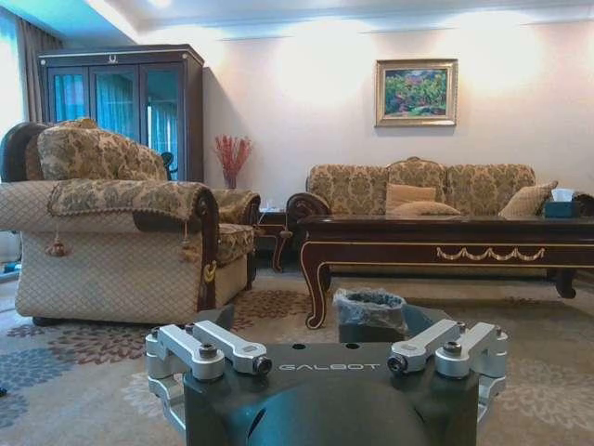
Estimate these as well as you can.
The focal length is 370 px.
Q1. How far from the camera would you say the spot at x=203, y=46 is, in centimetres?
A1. 390 cm

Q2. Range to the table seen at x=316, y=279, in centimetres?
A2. 171 cm

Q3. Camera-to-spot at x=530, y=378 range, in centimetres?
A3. 123 cm

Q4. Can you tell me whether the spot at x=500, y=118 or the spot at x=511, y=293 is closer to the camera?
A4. the spot at x=511, y=293

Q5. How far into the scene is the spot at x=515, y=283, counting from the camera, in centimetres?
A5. 269 cm

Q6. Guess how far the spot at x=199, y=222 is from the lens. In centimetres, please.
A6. 157 cm

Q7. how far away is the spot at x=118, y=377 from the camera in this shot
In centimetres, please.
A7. 123 cm

